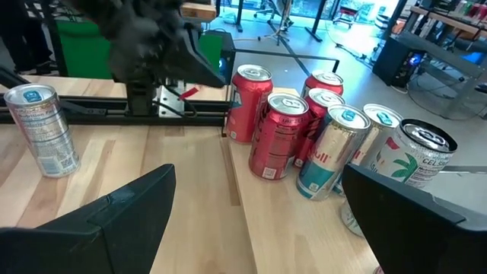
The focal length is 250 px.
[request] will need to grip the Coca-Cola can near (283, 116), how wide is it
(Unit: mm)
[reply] 56
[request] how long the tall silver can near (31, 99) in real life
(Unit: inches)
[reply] 5.4
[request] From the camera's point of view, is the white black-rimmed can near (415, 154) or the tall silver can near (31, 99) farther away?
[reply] tall silver can
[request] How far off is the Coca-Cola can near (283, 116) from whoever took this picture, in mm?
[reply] 305
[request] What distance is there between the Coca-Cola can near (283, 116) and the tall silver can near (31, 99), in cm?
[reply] 31.5
